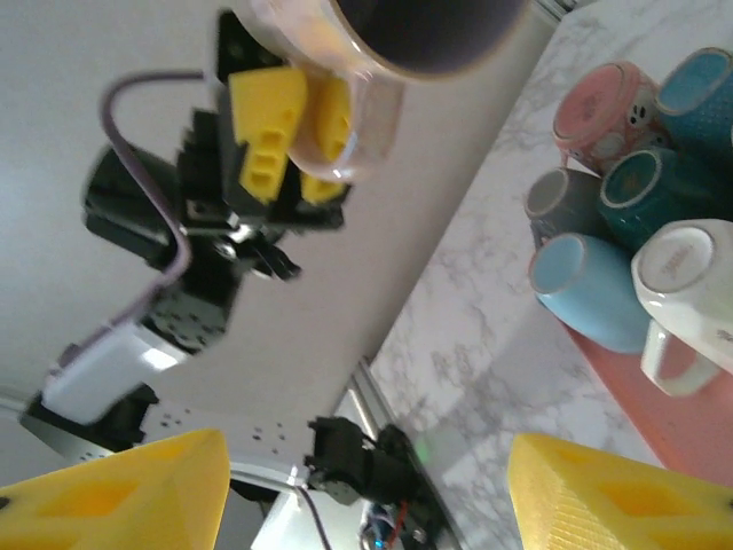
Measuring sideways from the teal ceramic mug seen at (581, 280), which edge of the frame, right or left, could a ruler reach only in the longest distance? left
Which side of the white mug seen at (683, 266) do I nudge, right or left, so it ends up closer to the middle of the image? right
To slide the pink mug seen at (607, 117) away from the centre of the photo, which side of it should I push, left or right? left
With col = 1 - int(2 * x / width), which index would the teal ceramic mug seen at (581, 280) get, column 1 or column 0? column 0
